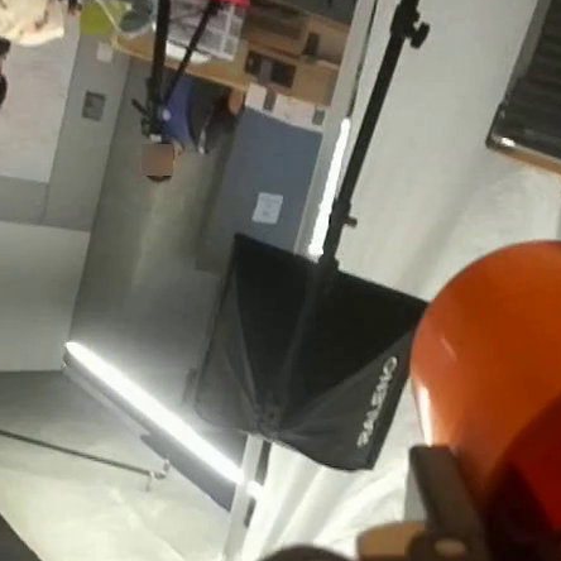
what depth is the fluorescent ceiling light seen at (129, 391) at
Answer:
562.5 centimeters
